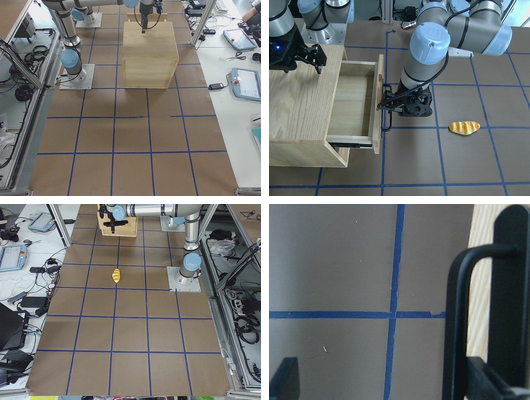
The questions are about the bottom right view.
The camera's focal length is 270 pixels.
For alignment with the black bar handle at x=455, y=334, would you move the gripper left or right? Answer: Right
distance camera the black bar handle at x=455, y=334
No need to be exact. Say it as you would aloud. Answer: Thirteen centimetres
